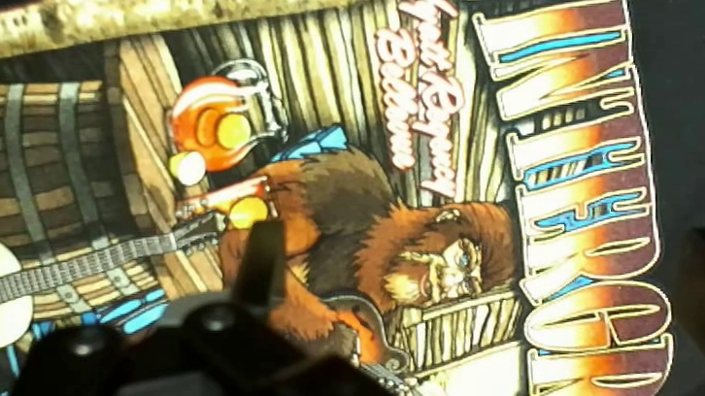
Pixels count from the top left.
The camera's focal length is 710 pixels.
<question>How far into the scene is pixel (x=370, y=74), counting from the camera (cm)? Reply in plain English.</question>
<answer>From the lens, pixel (x=370, y=74) is about 21.7 cm away.</answer>
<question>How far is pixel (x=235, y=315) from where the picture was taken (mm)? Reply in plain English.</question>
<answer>The estimated depth of pixel (x=235, y=315) from the camera is 115 mm.</answer>
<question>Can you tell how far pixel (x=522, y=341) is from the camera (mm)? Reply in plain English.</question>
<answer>Measured from the camera, pixel (x=522, y=341) is 264 mm away.</answer>
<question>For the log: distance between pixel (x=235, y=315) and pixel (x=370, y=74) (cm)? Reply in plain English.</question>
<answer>Between pixel (x=235, y=315) and pixel (x=370, y=74), the distance is 11.9 cm.</answer>
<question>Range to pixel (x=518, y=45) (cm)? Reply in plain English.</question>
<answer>The camera sees pixel (x=518, y=45) at a depth of 22.4 cm.</answer>
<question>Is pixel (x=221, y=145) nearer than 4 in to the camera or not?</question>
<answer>no</answer>
